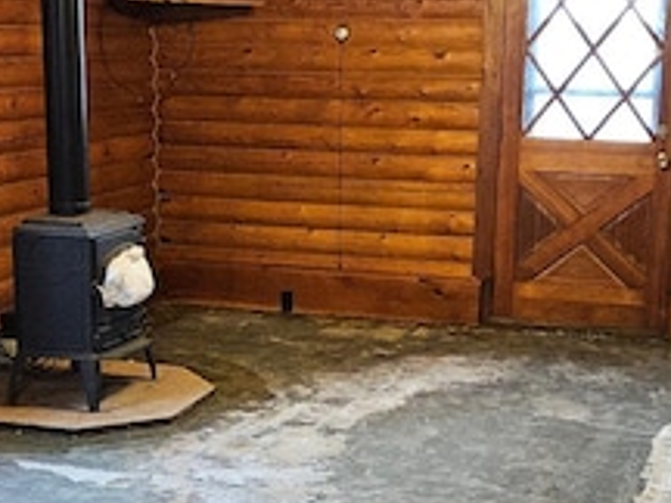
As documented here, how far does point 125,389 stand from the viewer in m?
4.45

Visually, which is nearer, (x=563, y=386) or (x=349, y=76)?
(x=563, y=386)

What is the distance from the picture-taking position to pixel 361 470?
12.2 feet

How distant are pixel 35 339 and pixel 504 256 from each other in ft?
8.10

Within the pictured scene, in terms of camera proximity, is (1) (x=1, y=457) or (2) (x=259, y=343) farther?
(2) (x=259, y=343)

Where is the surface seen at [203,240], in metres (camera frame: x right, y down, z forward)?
(-0.67, -0.05, 6.23)

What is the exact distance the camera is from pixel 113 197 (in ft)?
19.1

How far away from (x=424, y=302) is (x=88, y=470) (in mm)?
2529

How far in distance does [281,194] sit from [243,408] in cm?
189

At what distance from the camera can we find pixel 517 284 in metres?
5.81

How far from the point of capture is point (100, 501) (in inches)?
136

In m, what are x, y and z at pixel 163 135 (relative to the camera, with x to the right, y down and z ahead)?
(-0.86, -0.58, 6.19)

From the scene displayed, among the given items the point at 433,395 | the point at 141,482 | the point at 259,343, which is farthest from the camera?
the point at 259,343

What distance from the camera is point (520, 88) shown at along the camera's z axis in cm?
561

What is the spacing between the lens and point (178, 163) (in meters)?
6.20

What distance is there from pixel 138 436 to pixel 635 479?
5.32ft

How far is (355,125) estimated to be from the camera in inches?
231

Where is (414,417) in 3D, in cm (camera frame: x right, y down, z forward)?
(28, 59, 428)

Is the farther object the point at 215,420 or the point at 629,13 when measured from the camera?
the point at 629,13

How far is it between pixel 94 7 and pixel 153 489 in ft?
9.06

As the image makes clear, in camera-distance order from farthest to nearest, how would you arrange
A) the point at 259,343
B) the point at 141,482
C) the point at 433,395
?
the point at 259,343, the point at 433,395, the point at 141,482

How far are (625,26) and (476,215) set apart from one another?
111 cm

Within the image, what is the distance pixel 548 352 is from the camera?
5.27 meters
